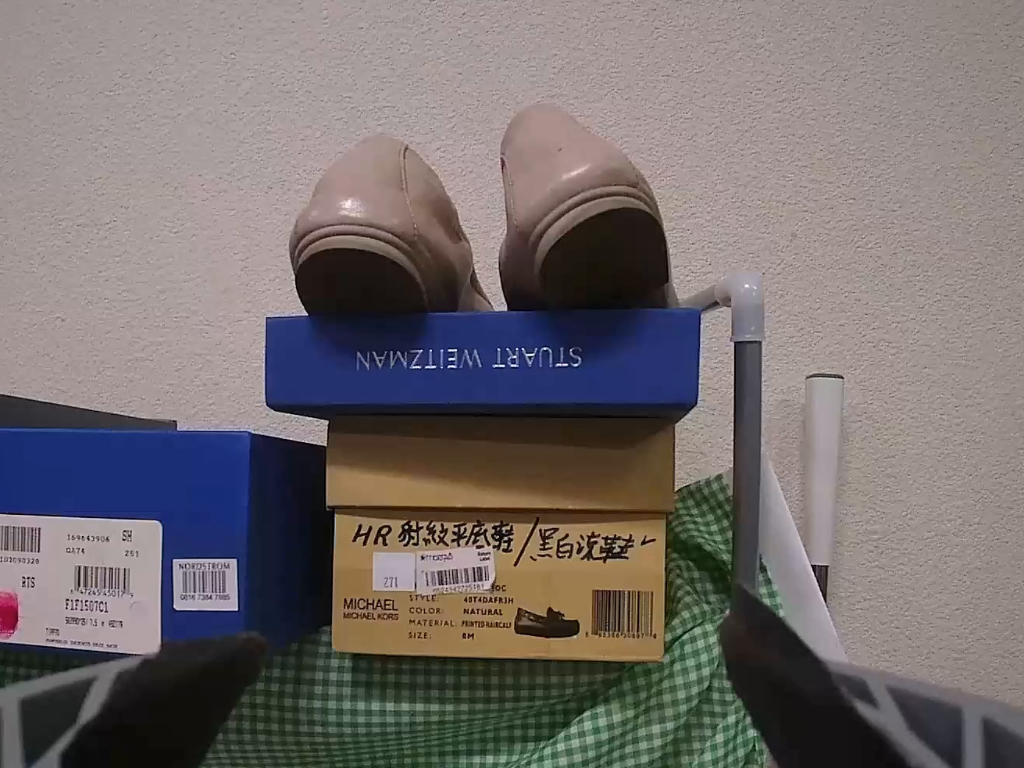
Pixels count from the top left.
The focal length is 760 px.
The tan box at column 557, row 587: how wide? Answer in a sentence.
In reality, the tan box at column 557, row 587 is 62 millimeters wide.
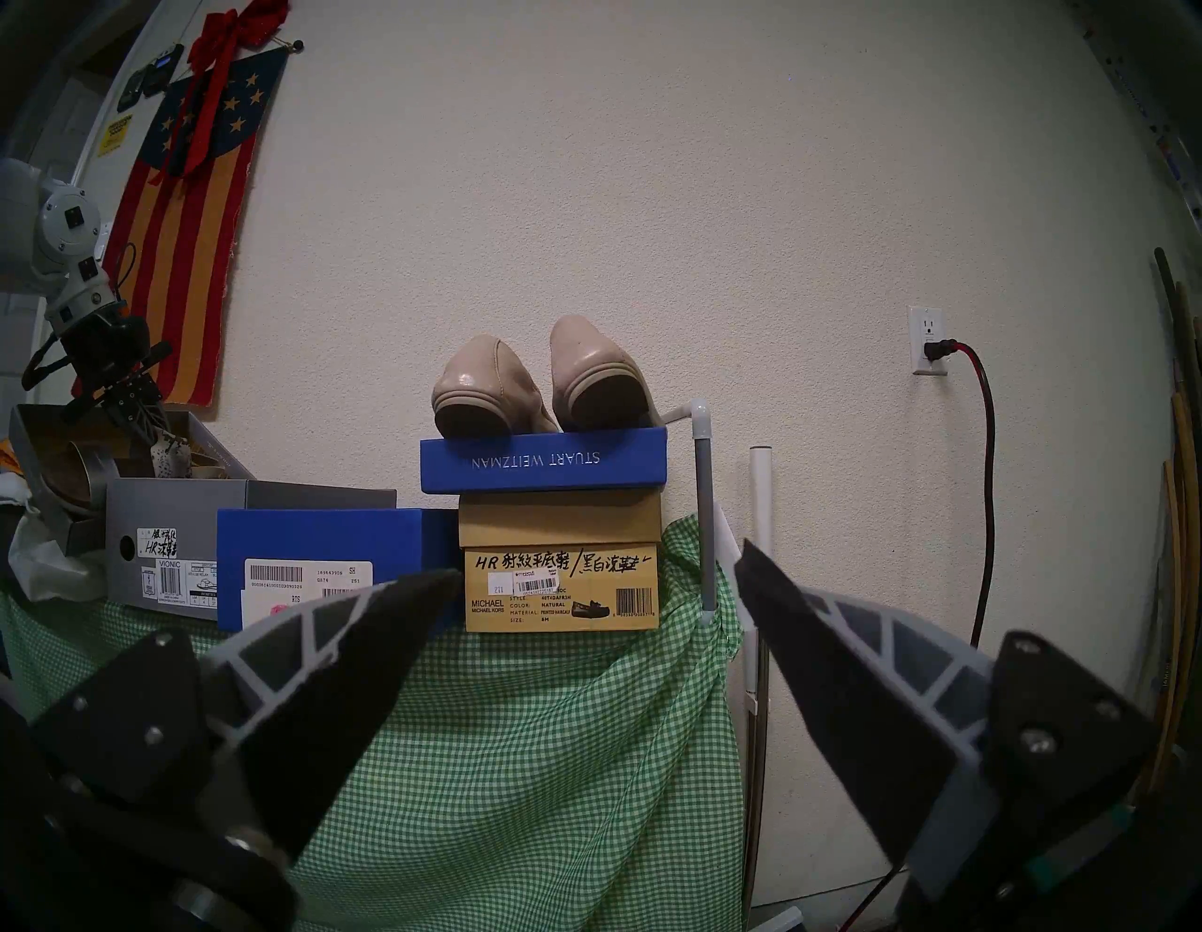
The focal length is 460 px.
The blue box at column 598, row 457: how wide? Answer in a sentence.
In reality, the blue box at column 598, row 457 is 37 millimeters wide.
